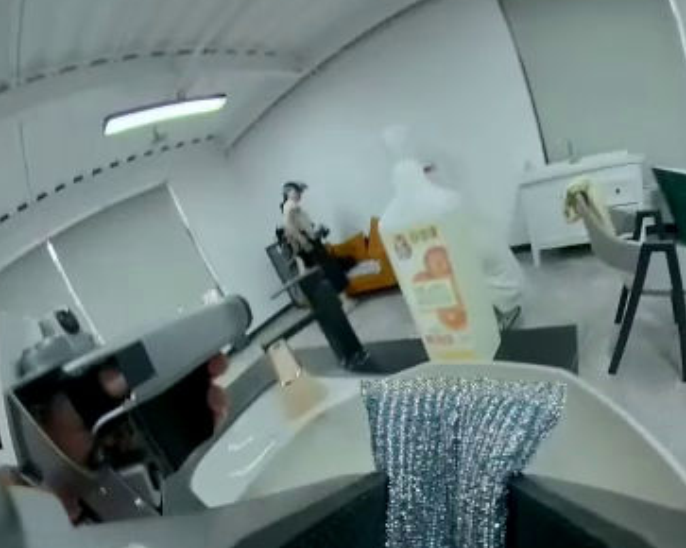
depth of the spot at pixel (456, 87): 2.41m
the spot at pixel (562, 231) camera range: 1.87m
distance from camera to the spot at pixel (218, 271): 4.16m
